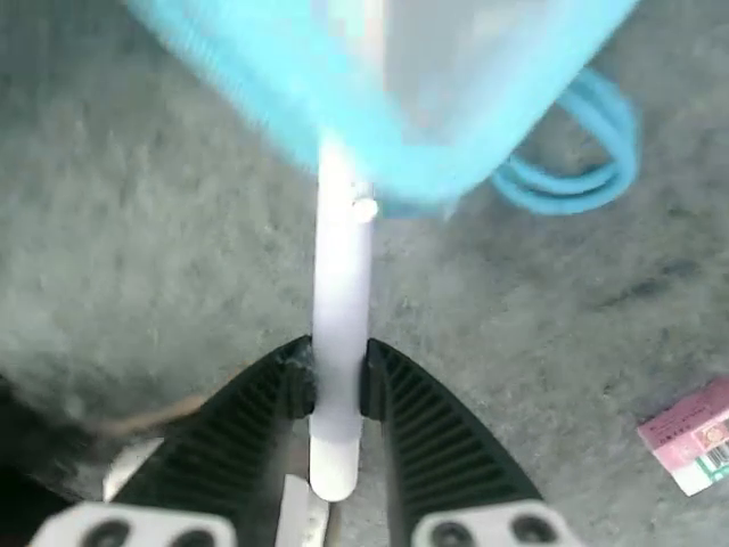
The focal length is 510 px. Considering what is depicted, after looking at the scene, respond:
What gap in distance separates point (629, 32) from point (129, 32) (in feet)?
0.533

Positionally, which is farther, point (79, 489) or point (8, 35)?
point (79, 489)

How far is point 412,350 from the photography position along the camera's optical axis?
0.217 m

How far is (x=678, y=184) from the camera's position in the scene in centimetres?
18.7

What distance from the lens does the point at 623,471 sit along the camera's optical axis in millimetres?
244

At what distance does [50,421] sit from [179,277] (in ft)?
0.326

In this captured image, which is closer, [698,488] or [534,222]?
[534,222]

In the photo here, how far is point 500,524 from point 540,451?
0.180 meters

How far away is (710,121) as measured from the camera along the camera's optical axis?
17.8 cm

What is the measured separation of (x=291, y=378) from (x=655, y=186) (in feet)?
0.495

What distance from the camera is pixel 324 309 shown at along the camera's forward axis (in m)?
0.122

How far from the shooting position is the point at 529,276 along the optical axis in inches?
7.97

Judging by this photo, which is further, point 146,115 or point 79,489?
point 79,489

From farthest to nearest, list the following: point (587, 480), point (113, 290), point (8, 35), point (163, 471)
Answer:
point (587, 480), point (113, 290), point (8, 35), point (163, 471)

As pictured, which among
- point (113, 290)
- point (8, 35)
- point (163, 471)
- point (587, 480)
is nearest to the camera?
point (163, 471)

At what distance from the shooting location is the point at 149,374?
0.732 ft

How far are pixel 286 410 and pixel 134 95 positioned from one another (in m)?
0.128

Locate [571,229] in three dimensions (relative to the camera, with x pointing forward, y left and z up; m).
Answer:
(0.194, -0.074, 0.017)

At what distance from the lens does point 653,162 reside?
18.4 cm

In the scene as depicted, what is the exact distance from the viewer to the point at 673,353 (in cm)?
21.7

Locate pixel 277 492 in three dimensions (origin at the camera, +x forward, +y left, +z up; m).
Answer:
(0.099, 0.019, -0.042)

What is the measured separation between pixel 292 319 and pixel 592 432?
145 millimetres

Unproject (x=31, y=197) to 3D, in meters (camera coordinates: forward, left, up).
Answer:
(0.192, 0.128, 0.028)
